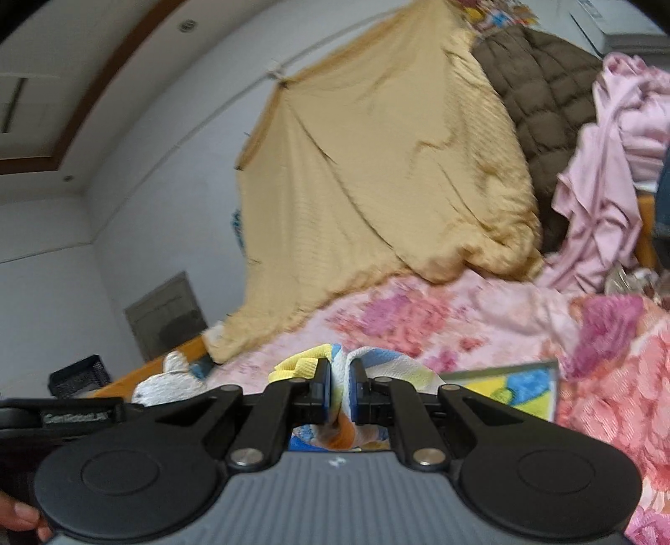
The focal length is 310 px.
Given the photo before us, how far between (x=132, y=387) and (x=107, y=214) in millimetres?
2039

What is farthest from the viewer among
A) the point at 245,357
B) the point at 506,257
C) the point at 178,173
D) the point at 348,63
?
the point at 178,173

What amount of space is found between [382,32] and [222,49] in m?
0.944

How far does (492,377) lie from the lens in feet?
1.293

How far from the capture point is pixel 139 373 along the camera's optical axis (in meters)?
0.662

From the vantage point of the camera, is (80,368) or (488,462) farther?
(80,368)

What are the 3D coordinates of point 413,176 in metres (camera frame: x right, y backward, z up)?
(0.245, -0.957, 0.377)

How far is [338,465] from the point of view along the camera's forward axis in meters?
0.053

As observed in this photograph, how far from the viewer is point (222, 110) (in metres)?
1.380

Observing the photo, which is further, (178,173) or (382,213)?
(178,173)

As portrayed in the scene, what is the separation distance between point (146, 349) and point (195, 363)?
5.256 feet

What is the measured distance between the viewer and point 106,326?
205.1 centimetres

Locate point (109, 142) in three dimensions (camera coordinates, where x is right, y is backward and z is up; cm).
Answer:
(-175.3, -168.2, 113.0)

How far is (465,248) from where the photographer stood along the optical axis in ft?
2.159

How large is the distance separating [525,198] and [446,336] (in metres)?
0.371

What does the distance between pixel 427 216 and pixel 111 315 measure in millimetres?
2564

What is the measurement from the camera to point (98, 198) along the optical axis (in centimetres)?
193.7

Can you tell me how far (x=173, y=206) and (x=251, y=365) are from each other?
54.10 inches

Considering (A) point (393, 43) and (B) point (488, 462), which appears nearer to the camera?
(B) point (488, 462)

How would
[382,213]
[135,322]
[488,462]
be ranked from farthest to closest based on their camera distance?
[135,322] > [382,213] > [488,462]

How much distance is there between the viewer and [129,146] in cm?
169.2

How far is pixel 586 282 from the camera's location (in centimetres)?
36.5

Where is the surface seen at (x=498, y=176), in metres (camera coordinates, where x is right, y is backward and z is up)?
(0.390, -0.658, 0.281)
